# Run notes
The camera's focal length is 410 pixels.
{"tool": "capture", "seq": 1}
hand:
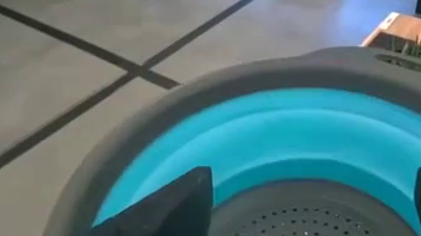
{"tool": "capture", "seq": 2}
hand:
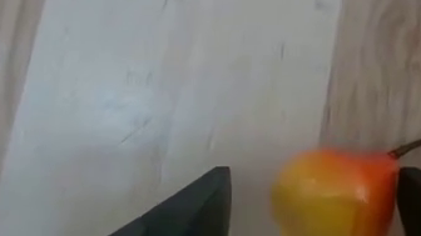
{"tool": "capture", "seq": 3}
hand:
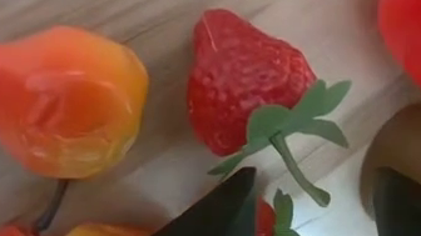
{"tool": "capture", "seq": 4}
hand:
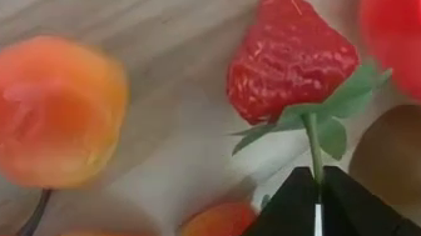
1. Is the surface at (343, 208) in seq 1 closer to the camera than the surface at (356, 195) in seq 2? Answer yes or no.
No.
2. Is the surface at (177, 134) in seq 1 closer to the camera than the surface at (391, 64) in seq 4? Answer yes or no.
No.
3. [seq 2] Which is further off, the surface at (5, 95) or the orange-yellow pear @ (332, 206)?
surface at (5, 95)
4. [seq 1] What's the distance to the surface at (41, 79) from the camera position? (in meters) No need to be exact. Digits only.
2.2
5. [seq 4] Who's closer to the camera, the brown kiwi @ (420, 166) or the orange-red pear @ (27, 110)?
orange-red pear
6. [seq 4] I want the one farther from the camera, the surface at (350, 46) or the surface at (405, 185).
surface at (405, 185)
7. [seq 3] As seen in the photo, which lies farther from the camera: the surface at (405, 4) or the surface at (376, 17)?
surface at (376, 17)
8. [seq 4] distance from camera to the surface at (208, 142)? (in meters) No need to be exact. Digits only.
0.1
